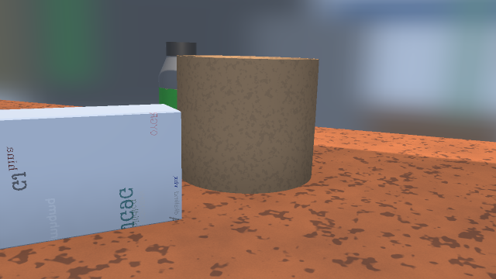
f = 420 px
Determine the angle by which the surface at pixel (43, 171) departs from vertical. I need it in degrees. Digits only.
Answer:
0
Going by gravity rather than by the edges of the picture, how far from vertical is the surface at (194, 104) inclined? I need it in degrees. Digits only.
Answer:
0
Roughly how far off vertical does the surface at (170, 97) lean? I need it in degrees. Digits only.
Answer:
0
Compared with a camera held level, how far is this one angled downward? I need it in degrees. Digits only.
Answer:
12
